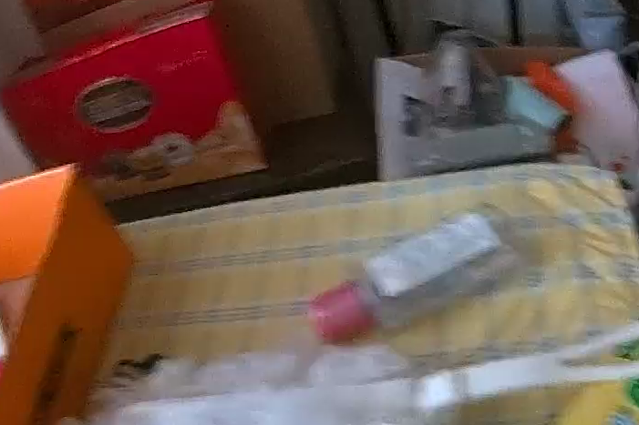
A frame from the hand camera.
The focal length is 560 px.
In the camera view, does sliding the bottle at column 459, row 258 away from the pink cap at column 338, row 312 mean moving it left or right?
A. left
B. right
B
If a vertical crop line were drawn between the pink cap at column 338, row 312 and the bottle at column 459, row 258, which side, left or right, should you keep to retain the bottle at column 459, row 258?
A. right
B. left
A
